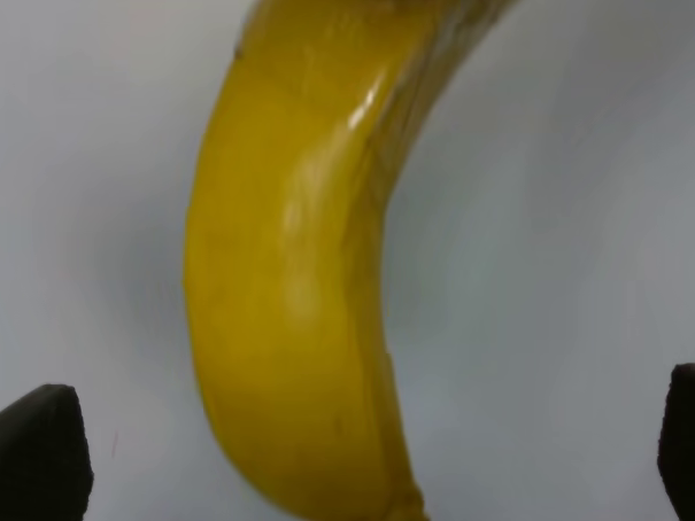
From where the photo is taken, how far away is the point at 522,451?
1.011 feet

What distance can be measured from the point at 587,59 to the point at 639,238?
0.076 meters

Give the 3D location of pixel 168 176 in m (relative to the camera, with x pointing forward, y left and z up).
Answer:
(0.350, 0.089, 0.042)

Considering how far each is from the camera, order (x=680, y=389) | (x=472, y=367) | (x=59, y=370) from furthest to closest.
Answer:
1. (x=59, y=370)
2. (x=472, y=367)
3. (x=680, y=389)

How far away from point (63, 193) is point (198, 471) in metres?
0.160

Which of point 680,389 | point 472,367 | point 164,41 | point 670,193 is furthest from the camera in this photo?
point 164,41

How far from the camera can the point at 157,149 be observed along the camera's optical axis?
350 millimetres

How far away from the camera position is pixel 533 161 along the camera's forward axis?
0.971 ft

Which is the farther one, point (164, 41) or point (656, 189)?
point (164, 41)

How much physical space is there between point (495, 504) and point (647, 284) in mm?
117

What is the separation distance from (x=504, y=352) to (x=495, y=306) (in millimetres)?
21

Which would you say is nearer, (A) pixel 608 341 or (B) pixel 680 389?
(B) pixel 680 389

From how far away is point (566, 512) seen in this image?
11.99 inches

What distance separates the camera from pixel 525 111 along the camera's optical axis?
0.968 feet

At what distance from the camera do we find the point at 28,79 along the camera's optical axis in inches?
14.58

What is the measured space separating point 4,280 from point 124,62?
13.8 cm

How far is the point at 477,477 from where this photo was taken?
31.6cm

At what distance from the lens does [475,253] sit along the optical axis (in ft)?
1.007

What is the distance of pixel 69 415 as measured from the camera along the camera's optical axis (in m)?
0.114

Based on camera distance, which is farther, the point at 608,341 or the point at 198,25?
the point at 198,25

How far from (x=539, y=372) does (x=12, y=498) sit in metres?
0.243

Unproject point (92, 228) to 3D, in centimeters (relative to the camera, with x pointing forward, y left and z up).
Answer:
(36.7, 13.2, 1.6)

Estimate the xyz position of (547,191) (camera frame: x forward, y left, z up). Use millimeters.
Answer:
(295, -84, 29)
